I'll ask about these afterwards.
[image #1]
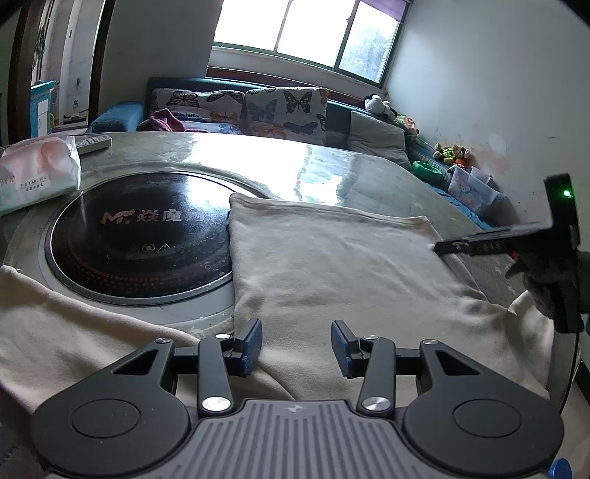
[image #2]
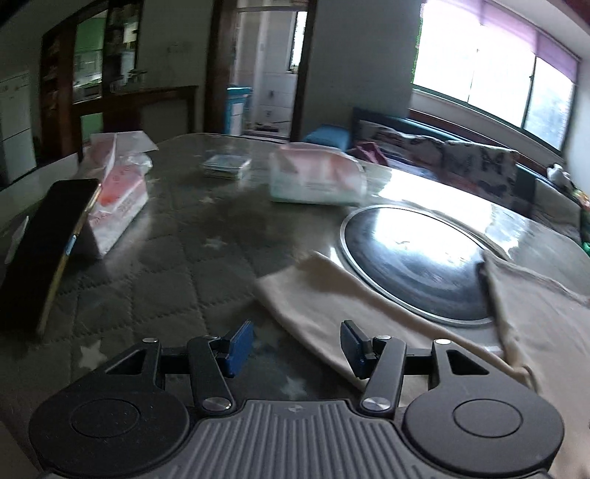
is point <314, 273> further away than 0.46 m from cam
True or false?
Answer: false
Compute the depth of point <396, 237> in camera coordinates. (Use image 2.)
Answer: around 0.326 m
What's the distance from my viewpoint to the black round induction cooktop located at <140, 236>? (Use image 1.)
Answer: around 0.224 m
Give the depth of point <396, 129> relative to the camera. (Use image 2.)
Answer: around 1.697 m
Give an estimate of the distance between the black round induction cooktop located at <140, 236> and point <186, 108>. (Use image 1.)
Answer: around 1.601 m
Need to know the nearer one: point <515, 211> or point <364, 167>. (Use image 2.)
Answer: point <364, 167>
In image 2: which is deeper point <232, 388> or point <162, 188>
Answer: point <162, 188>
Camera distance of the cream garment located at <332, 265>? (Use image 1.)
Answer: around 0.251 m
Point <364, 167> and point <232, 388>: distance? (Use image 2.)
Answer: around 0.509 m
